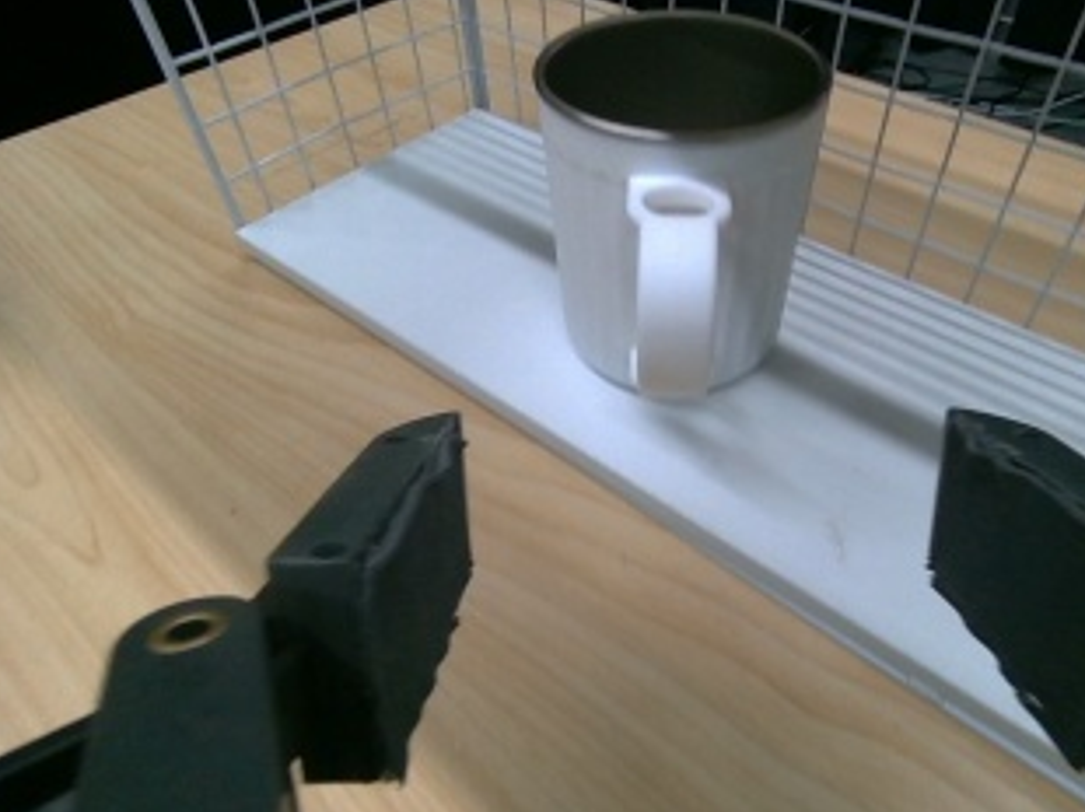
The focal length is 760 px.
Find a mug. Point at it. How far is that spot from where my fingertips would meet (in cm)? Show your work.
Where the fingertips would meet: at (695, 449), depth ≈ 11.2 cm
Mug: at (680, 92), depth ≈ 26.5 cm
Ahead = object depth - fingertip depth = 26.5 - 11.2 = 15.3 cm
Right of the fingertips ≈ 0.7 cm
Down from the fingertips ≈ -11.5 cm
Distance = √(ahead² + right² + down²) = √(15.3² + 0.7² + (-11.5)²) = 19.2 cm
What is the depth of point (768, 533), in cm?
23.3
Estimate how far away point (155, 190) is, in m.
0.393
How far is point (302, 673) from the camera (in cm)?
6.7
